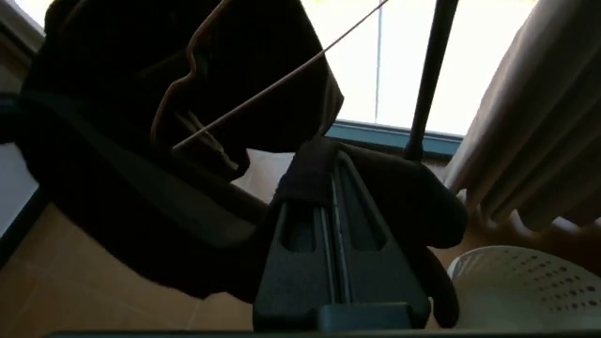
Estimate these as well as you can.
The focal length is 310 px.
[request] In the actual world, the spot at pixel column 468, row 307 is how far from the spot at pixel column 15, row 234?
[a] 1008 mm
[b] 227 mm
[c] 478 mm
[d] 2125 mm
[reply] d
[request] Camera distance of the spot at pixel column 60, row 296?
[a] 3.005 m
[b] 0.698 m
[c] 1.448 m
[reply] c
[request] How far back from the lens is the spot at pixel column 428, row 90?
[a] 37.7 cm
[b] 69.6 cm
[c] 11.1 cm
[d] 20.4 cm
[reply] a
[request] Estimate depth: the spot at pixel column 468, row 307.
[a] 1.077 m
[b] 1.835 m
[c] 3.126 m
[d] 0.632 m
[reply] a
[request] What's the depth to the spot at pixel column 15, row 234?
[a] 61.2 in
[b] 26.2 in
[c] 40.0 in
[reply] a
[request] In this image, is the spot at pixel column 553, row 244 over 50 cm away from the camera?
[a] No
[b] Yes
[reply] b
